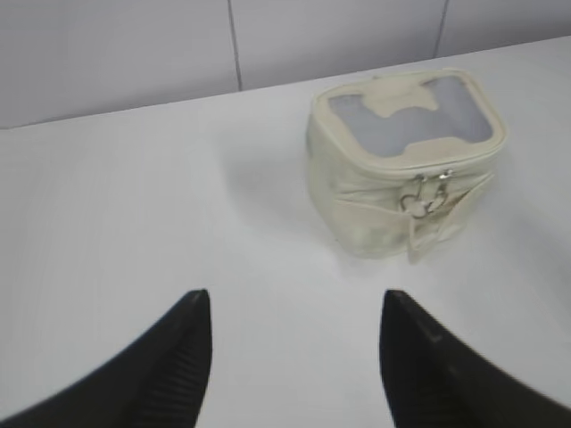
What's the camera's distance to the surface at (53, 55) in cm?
62.9 centimetres
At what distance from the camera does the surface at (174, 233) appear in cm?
53.6 centimetres
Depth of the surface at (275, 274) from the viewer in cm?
49.3 centimetres
